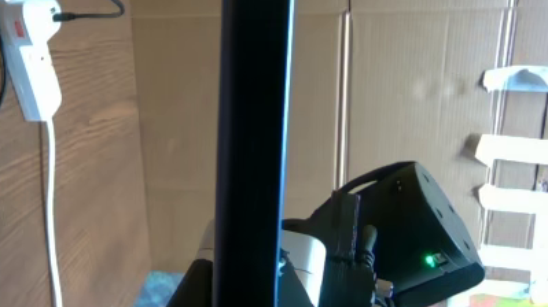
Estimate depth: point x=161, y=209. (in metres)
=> 1.03 m
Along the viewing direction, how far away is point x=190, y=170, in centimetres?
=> 100 cm
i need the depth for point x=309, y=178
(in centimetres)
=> 100 cm
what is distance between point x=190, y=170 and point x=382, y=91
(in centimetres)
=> 45 cm
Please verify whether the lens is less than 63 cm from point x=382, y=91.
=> No
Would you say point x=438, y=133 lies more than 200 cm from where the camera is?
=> No
